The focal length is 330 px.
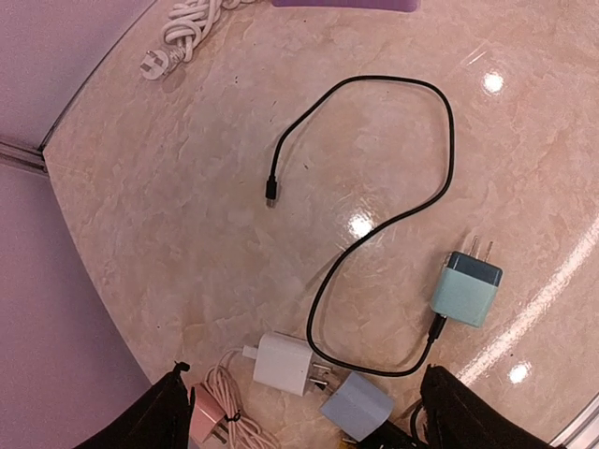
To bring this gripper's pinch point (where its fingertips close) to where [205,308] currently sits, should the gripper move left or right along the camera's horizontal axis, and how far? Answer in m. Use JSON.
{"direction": "left", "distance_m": 0.089}

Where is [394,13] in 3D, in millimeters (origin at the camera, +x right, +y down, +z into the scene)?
(92, -208, 270)

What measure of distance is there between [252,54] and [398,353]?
0.31m

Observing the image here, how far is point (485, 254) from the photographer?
0.23 metres

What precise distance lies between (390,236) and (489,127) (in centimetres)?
12.4

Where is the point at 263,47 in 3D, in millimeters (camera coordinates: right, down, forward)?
(-39, -185, 308)

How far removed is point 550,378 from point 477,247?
130 mm

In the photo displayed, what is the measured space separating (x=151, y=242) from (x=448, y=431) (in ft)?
1.04

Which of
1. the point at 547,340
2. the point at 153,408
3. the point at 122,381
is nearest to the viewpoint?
the point at 153,408

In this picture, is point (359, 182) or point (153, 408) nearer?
point (153, 408)

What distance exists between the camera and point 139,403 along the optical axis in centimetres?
7.1

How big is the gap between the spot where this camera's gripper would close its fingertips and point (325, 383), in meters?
0.16

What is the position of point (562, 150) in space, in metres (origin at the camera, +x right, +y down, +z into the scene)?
(0.219, -0.063, 0.212)

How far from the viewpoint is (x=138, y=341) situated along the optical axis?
12.21 inches

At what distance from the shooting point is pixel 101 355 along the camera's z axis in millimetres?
316

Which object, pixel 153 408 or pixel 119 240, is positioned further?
pixel 119 240

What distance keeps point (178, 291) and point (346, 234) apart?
170 millimetres

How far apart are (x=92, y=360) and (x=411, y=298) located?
1.115ft

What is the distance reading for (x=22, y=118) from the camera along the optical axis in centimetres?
38.0

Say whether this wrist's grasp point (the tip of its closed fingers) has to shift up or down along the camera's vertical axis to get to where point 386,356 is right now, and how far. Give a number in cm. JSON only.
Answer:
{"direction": "down", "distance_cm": 5.2}

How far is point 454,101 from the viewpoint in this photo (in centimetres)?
24.5

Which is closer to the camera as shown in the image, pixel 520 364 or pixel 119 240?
pixel 520 364

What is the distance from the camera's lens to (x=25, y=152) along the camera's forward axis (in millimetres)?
413

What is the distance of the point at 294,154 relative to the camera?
0.28m

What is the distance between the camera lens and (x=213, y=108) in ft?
1.03

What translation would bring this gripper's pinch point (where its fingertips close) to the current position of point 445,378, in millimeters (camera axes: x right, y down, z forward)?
(40, -8, -14)

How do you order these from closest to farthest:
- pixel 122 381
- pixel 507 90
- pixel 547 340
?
pixel 547 340
pixel 507 90
pixel 122 381
